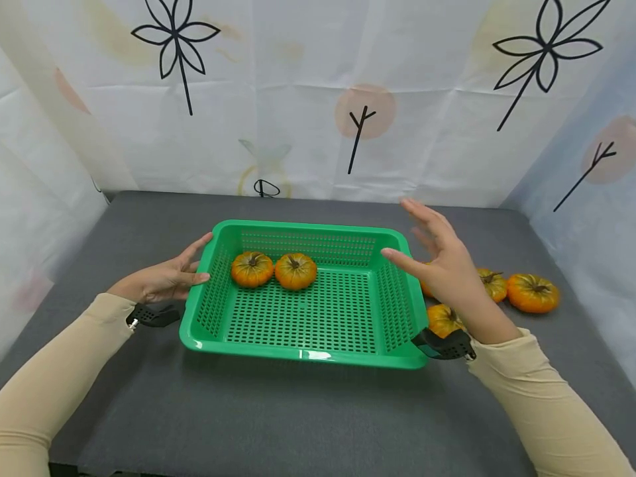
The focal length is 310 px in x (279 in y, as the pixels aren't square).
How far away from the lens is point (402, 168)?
2.334ft

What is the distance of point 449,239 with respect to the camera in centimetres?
35.7

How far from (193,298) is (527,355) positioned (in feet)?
1.339

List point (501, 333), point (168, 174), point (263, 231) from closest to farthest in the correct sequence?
point (501, 333), point (263, 231), point (168, 174)

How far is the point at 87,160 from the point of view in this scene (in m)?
0.637

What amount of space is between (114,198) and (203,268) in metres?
0.450

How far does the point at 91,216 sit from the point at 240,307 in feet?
1.502

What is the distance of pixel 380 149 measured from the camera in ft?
2.211

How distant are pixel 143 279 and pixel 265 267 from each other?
0.214m

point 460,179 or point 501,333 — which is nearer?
point 501,333

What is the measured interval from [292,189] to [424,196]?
0.307 m

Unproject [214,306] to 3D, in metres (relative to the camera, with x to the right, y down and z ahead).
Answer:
(-0.174, 0.127, 0.502)

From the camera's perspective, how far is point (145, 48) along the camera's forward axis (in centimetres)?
47.4

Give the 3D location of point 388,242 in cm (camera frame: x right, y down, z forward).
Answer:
(12.4, 0.9, 58.0)

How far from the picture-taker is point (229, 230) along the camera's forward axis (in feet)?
1.845

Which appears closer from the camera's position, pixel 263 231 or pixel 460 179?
pixel 263 231

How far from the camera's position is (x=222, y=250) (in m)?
0.547

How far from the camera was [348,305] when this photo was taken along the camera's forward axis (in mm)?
581

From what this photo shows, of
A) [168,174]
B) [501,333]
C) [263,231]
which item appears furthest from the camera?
[168,174]

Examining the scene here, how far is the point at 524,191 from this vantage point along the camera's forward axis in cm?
81.9

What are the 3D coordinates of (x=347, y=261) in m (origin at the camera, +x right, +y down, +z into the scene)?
(0.056, 0.051, 0.630)

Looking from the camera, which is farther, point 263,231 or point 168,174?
point 168,174

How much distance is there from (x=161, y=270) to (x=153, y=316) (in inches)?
2.96
